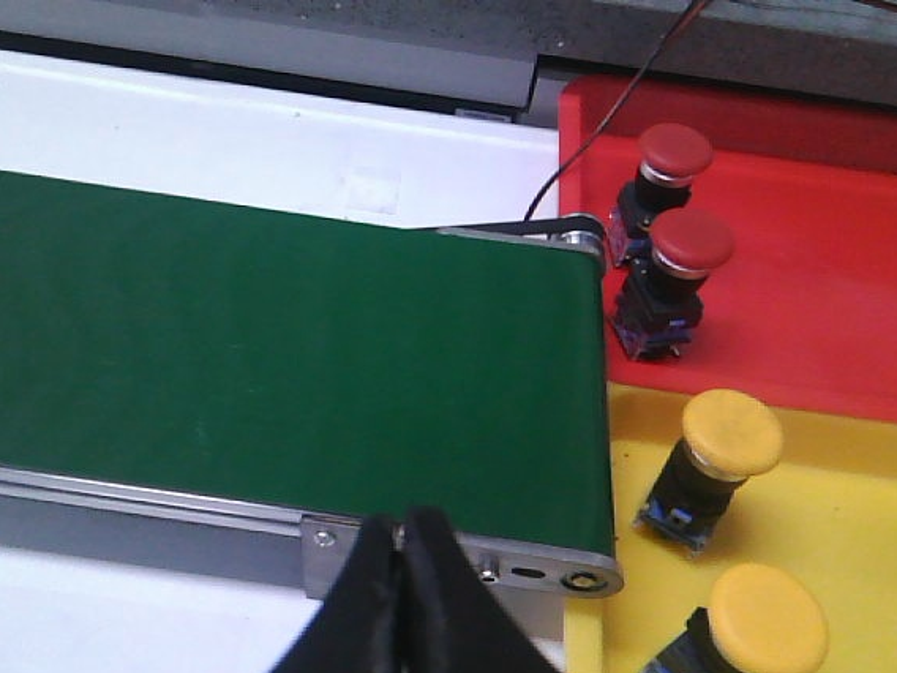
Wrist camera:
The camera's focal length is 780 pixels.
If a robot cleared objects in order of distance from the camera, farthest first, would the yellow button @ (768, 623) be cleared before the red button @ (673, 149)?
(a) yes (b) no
(b)
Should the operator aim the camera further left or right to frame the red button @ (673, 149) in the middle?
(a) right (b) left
(a)
